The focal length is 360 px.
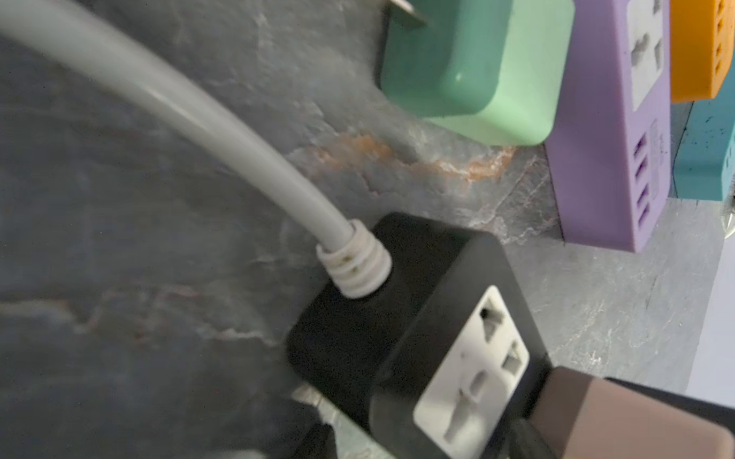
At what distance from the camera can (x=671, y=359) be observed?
36.9cm

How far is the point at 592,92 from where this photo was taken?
0.12m

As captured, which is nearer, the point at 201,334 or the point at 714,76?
the point at 201,334

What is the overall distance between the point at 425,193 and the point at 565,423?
7.3cm

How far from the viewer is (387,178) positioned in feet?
0.33

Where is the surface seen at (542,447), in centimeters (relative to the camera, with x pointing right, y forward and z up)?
(3.9, 7.6, -4.6)

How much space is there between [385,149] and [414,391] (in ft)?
0.19

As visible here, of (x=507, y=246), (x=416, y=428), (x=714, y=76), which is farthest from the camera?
(x=714, y=76)

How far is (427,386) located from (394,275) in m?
0.02

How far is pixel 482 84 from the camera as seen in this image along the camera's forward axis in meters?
0.08

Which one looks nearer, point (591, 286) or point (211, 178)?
point (211, 178)

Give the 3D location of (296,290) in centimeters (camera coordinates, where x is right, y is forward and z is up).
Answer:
(-1.6, 8.9, -1.4)

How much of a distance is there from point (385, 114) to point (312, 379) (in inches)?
2.50

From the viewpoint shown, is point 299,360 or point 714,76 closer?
point 299,360

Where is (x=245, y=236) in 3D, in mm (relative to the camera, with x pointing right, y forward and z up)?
(-25, 80, -2)

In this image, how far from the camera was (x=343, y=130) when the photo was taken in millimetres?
89

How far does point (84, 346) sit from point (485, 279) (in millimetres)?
77

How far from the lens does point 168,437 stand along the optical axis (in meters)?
0.08

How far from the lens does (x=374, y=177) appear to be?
9.7 centimetres

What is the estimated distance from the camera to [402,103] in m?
0.09

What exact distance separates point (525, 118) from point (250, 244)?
0.07 m

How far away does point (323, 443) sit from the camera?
0.279 feet

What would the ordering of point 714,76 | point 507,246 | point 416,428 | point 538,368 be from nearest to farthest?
point 416,428 → point 538,368 → point 507,246 → point 714,76
